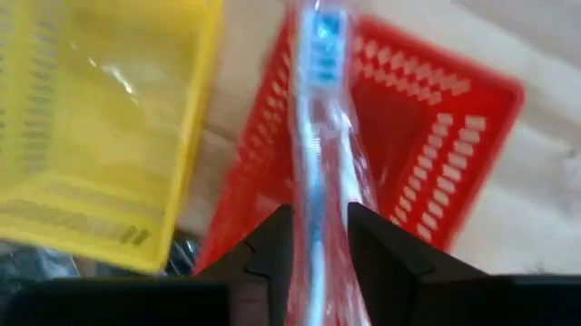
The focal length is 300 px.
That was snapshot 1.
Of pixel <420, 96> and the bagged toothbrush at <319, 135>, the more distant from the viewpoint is pixel <420, 96>.
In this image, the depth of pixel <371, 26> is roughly 128 millimeters.
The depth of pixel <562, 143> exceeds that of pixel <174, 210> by 53 millimeters.
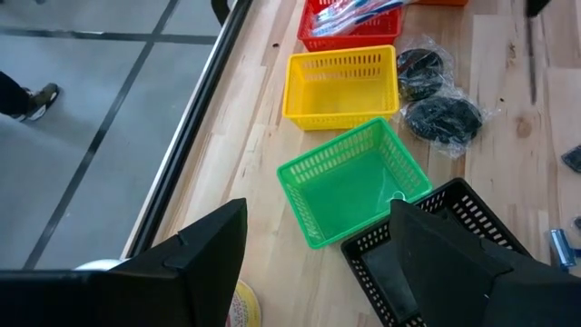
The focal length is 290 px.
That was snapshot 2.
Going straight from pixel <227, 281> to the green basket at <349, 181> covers 331 millimeters.
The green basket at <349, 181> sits 402 millimeters from the camera.
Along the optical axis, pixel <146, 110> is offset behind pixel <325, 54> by 1297 millimeters.
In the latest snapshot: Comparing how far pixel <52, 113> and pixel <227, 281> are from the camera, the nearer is pixel <227, 281>.
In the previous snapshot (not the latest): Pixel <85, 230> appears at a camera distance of 152 millimeters.
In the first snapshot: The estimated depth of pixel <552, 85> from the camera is 186 millimeters.
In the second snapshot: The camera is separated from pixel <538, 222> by 332 millimeters.
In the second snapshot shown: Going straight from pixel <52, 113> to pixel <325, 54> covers 2219 millimeters.
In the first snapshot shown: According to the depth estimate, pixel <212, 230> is 142 millimeters from the camera.
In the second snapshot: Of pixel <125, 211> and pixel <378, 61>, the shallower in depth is pixel <378, 61>.
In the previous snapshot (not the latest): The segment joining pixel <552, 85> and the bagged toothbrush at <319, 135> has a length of 170 millimeters.
